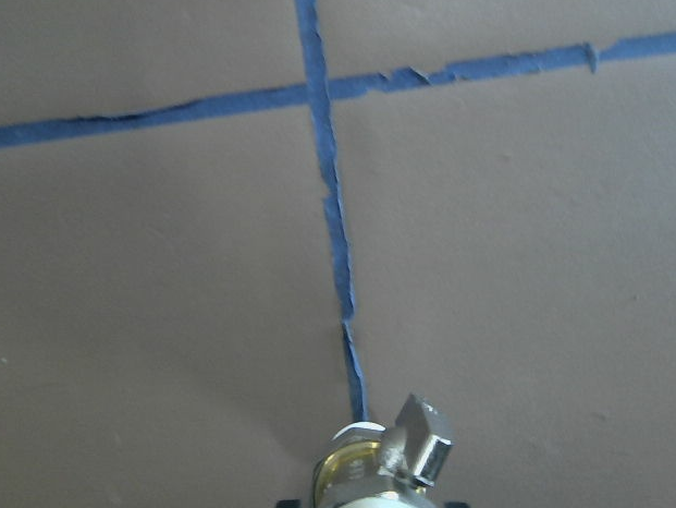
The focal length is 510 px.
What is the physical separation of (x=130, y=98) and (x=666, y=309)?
0.264 m

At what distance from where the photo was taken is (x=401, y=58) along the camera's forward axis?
231mm

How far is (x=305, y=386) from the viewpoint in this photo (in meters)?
0.230

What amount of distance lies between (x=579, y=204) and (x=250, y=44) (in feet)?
0.547

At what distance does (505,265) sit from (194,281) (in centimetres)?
14.2

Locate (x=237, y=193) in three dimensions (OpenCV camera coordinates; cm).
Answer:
(-4.5, -2.7, 23.0)

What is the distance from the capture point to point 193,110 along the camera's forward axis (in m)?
0.229

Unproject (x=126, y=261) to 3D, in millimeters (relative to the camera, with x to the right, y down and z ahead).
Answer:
(-95, 3, 229)

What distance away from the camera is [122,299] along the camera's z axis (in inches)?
9.02

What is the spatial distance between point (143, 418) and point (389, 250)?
135 mm

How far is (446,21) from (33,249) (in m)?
0.214

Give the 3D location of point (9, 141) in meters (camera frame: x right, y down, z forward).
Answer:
(-0.148, -0.051, 0.228)

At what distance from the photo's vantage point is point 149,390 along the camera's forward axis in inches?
9.02

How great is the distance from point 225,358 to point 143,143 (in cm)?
10.4

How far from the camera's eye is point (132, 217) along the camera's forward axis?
229 mm

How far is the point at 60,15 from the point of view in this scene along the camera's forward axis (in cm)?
22.9

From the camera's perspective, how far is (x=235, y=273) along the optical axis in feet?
0.754

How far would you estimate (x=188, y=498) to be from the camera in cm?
22.9
